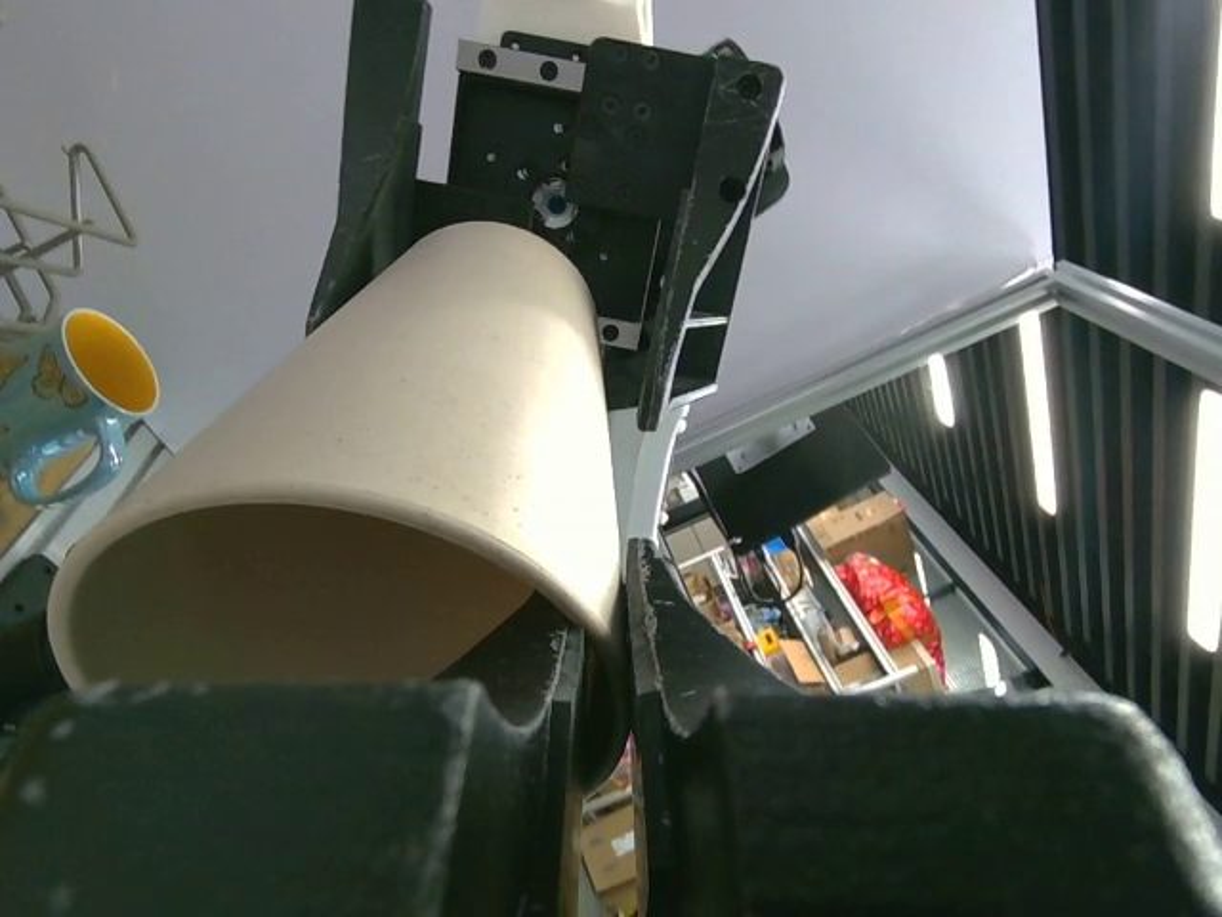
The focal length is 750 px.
Tell me the distance from the viewpoint to the blue handle near (107,430).
A: 109.9 centimeters
B: 52.3 centimeters
B: 52.3 centimeters
The blue handle near (107,430) — how wide is it in reality?
A: 4.3 centimeters
B: 7.8 centimeters
A: 4.3 centimeters
From the image, estimate how long the blue handle near (107,430) really is.
A: 8.9 centimeters
B: 16.6 centimeters
C: 30.8 centimeters
A: 8.9 centimeters
Can you tell how far the mug near (79,377) is from the camera?
A: 28.0 centimeters
B: 50.1 centimeters
B: 50.1 centimeters
